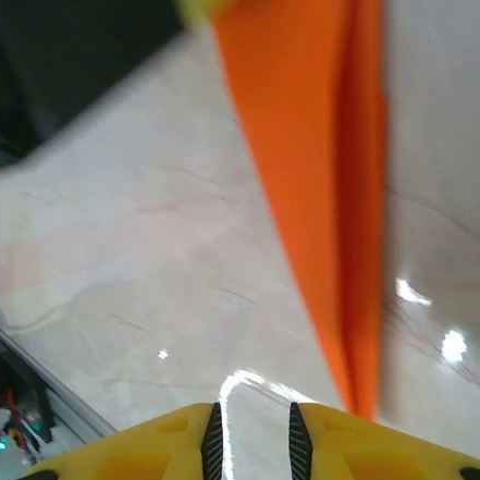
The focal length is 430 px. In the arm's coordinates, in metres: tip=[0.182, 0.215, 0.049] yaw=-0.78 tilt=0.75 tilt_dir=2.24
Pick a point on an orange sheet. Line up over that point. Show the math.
Orange sheet: at (303, 59)
Spot straight below the gripper: (352, 347)
Offset right in the picture ~ -0.018 m
Offset up in the picture ~ 0.075 m
Picture right, in the arm's axes = (cos(yaw), sin(yaw)) = (cos(-0.78), sin(-0.78)) = (0.711, -0.703)
Picture up, in the arm's axes = (-sin(yaw), cos(yaw)) = (0.703, 0.711)
Move = offset right * picture right + offset up * picture up = -0.018 * (0.711, -0.703) + 0.075 * (0.703, 0.711) = (0.040, 0.066) m
New position = tip + move = (0.182, 0.215) + (0.040, 0.066) = (0.222, 0.281) m
Length of the move = sqrt(0.040**2 + 0.066**2) = 0.077 m
Lined up already (within 0.02 m)? 0.077 >= 0.02, so no
